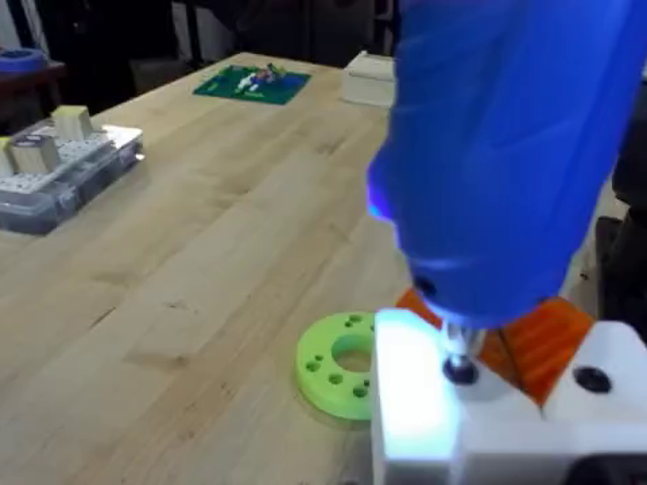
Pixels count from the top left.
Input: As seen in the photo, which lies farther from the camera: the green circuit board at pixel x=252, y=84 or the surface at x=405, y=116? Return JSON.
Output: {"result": "green circuit board at pixel x=252, y=84"}
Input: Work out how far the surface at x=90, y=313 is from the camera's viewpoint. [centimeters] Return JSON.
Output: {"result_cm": 40.5}
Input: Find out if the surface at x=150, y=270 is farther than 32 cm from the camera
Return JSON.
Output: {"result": true}
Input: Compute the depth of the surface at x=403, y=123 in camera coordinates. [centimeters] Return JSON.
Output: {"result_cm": 7.1}
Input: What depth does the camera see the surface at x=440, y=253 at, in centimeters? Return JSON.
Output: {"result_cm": 7.7}
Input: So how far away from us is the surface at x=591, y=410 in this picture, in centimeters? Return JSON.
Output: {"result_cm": 7.6}
